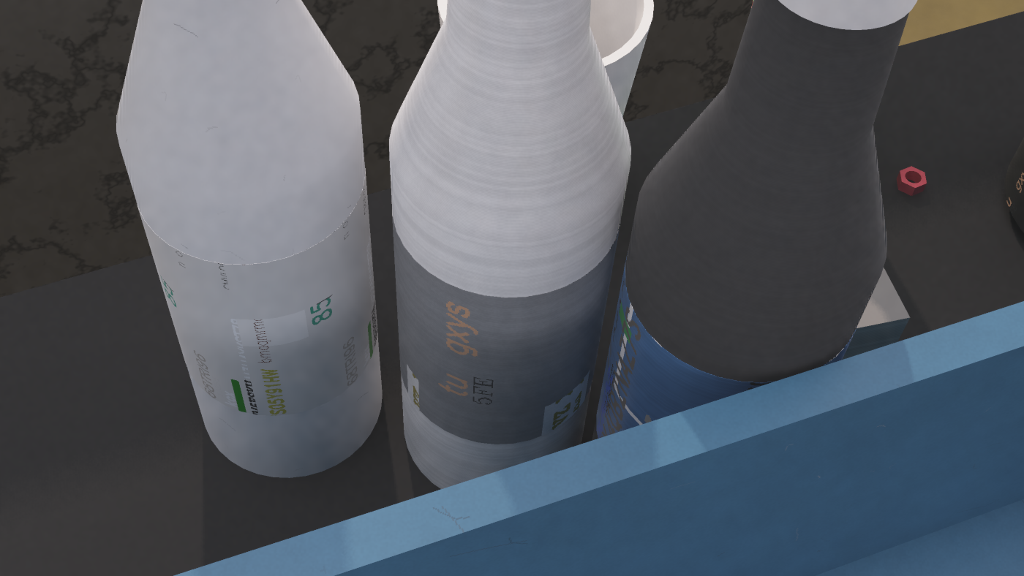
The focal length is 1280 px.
Estimate the camera's range to the nut near (912, 176). [inches] Reply in plain English.
The depth at the nut near (912, 176) is 19.6 inches.
Checking: how far is the point at (641, 168) from my camera right now (inches)? Reply in plain English.
The point at (641, 168) lies at roughly 19.6 inches from the camera.
What's the distance from my viewpoint to the point at (788, 316) (inches)? Reply in plain English.
The depth of the point at (788, 316) is 11.3 inches.
what is distance of the point at (346, 225) to the camera
[inches] Reply in plain English.
Along the camera's viewing axis, the point at (346, 225) is 13.1 inches out.
I want to know how far the point at (121, 221) is from the camera. [inches] Reply in plain English.
The distance between the lens and the point at (121, 221) is 32.5 inches.
I'd like to know which is nearer the camera: the point at (949, 513) or the point at (447, 508). Reply in plain English.
Of the point at (447, 508) and the point at (949, 513), the one nearer the lens is the point at (447, 508).
What's the distance from my viewpoint to the point at (673, 359) (inches)? Reply in plain English.
In this image, the depth of the point at (673, 359) is roughly 12.3 inches.
How far apart, point to point, are the point at (346, 225) and the nut near (912, 176) (inches)? Reply in plain English.
Going straight from the point at (346, 225) to the nut near (912, 176) covers 10.3 inches.
